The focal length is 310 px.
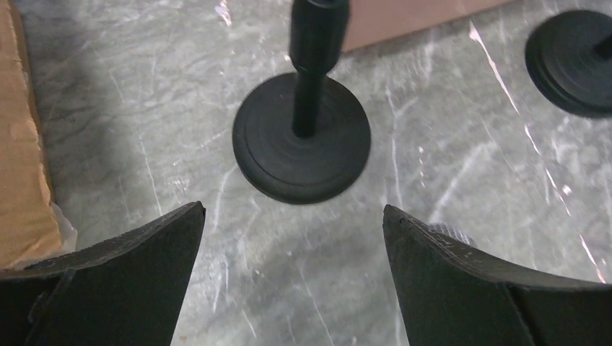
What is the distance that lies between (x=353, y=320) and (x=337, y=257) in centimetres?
4.5

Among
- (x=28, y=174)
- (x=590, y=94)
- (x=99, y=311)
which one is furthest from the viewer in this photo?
(x=590, y=94)

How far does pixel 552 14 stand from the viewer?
1.015 ft

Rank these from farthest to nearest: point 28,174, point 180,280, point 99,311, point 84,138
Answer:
1. point 84,138
2. point 28,174
3. point 180,280
4. point 99,311

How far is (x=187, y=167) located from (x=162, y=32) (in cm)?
12.8

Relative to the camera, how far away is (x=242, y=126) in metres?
0.240

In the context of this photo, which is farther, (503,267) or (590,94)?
(590,94)

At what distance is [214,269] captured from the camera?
0.225 m

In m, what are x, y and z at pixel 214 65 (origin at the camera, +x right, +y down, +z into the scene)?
(-0.078, -0.095, 0.268)

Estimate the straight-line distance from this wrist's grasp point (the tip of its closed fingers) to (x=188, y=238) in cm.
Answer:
4.8

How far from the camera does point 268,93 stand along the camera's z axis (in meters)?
0.247

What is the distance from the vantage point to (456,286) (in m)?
0.077

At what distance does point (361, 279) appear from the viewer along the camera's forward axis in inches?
9.04

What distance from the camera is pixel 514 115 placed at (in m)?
0.276

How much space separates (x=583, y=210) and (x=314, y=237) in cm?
22.6

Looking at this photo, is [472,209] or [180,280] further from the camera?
[472,209]

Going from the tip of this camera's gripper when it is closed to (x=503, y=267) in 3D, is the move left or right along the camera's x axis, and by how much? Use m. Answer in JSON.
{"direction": "right", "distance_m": 0.056}

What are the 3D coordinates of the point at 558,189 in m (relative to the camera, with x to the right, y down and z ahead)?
(0.214, 0.012, 0.259)

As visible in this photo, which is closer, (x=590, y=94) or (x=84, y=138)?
(x=84, y=138)

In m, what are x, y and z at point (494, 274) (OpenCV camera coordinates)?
(0.043, 0.023, 0.070)

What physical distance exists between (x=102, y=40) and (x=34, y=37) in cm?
5.5

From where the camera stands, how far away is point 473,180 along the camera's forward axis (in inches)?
10.09

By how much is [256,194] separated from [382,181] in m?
0.101

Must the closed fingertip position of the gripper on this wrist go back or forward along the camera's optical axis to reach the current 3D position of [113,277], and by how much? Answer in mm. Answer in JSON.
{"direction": "back", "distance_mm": 69}

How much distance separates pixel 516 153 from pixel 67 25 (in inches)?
15.93

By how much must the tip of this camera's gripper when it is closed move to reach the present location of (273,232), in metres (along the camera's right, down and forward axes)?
(-0.017, 0.026, 0.085)

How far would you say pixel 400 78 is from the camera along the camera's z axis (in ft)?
0.910
